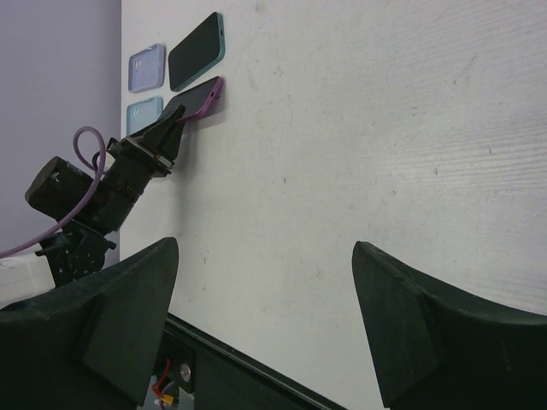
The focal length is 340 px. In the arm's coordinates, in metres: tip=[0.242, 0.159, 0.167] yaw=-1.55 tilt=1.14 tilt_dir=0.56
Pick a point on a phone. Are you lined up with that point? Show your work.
Phone: pixel (200, 50)
Spot straight below the gripper: (426, 232)
Offset right in the picture ≈ -0.319 m
Offset up in the picture ≈ 0.255 m
Picture right, in the arm's axes = (cos(yaw), sin(yaw)) = (cos(-1.55), sin(-1.55)) = (0.021, -1.000)
Picture up, in the arm's axes = (-sin(yaw), cos(yaw)) = (1.000, 0.021)
Move = offset right × picture right + offset up × picture up = -0.319 × (0.021, -1.000) + 0.255 × (1.000, 0.021) = (0.248, 0.324) m
Goal = tip + move = (0.242, 0.159) + (0.248, 0.324) = (0.490, 0.483) m
Distance to move = √(0.248² + 0.324²) = 0.408 m
Lined up (within 0.02 m)? 0.408 ≥ 0.02, so no
